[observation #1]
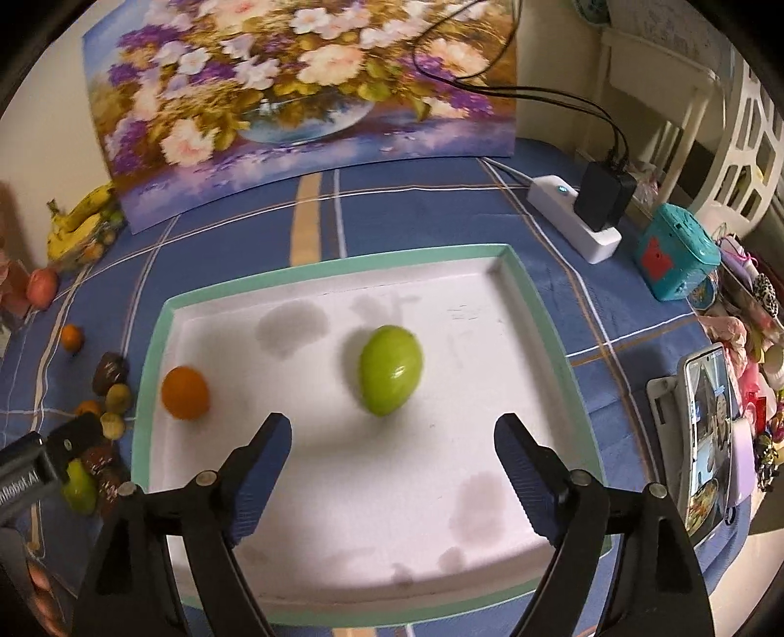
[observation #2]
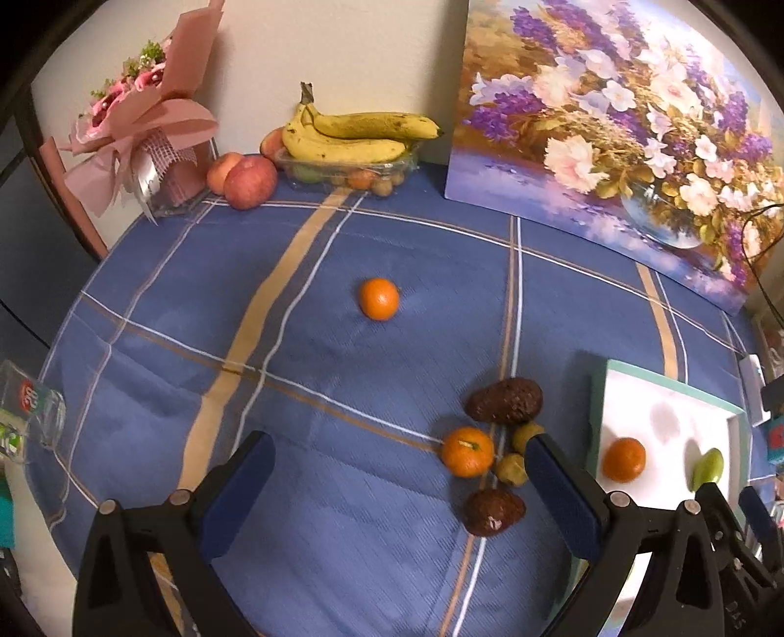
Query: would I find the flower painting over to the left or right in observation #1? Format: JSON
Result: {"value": "left"}
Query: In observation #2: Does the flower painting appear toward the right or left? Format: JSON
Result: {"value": "right"}
